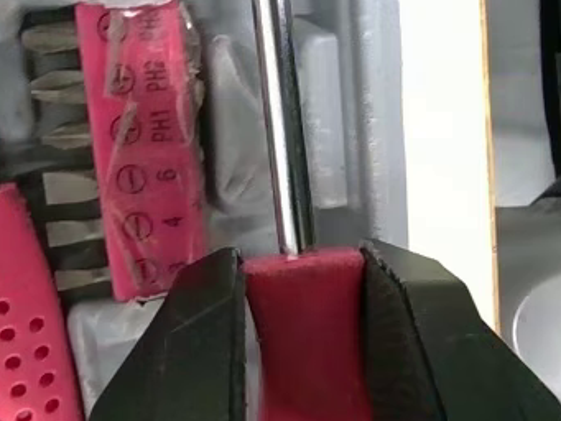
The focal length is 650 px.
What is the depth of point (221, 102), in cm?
10.8
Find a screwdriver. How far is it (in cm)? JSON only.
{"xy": [268, 69], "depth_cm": 10.0}
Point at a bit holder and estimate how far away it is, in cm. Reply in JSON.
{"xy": [134, 143], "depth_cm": 10.3}
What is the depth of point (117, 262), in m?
0.105
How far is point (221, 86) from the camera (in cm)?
10.7
